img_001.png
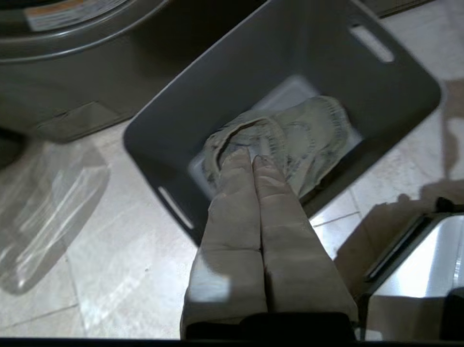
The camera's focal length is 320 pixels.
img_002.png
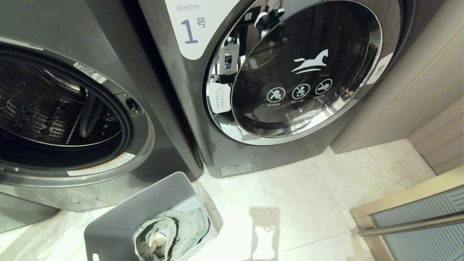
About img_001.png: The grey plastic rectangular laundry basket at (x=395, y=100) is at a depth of 47.9 cm.
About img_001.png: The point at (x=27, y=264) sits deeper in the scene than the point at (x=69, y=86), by 20.3 cm.
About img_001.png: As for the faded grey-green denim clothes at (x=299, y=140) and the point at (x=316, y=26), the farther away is the faded grey-green denim clothes at (x=299, y=140).
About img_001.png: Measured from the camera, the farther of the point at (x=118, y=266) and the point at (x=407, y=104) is the point at (x=118, y=266).
